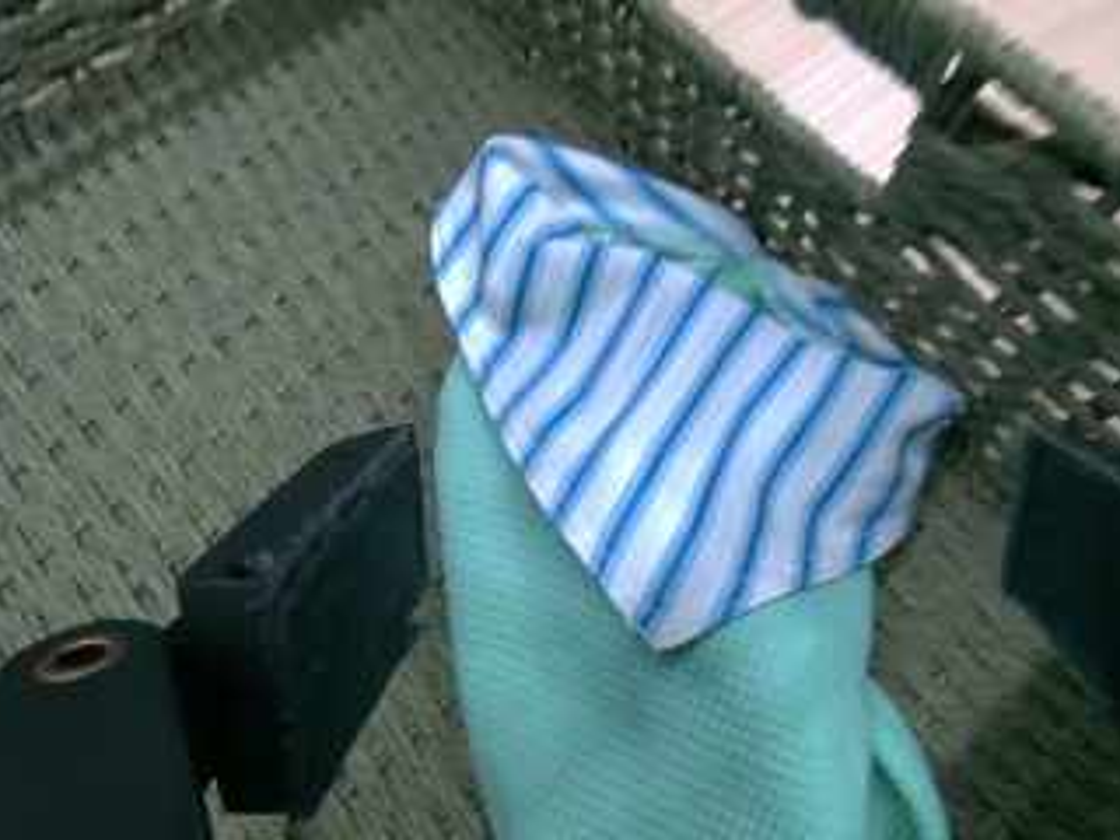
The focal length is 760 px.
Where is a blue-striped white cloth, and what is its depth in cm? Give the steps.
Location: (719, 418)
Edges: (441, 204), (859, 566)
Size in the image = √((859 − 441)² + (566 − 204)²) = 553 px
True size ≈ 13.9 cm
Distance = focal length × true size ÷ size in the image = 760 × 13.9 ÷ 553 = 19.1 cm
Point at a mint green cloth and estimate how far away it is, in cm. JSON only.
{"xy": [729, 736], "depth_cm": 15.2}
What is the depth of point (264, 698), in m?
0.064
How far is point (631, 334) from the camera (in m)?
0.182
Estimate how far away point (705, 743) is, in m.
0.153
